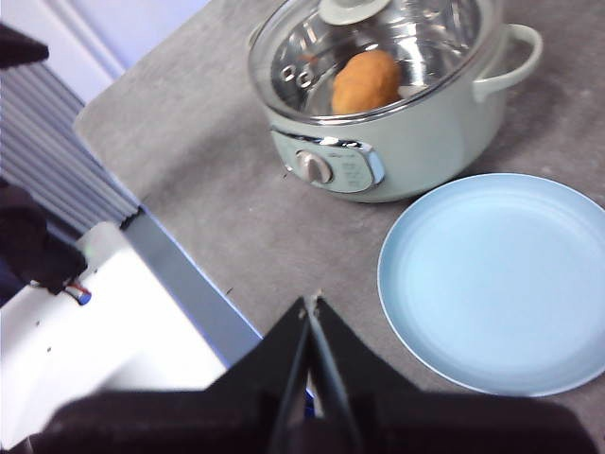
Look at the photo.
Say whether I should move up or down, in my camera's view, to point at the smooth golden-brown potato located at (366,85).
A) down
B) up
B)
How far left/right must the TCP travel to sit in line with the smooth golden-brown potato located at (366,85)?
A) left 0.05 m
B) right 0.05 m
B)
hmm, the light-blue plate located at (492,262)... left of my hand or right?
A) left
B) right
B)
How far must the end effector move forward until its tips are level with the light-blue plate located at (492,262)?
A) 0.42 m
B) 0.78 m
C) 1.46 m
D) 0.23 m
D)
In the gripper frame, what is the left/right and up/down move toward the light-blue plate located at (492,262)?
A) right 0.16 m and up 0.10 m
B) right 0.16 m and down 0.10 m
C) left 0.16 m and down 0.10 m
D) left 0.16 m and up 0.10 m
B)
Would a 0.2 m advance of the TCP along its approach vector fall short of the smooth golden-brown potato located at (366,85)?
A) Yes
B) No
A)
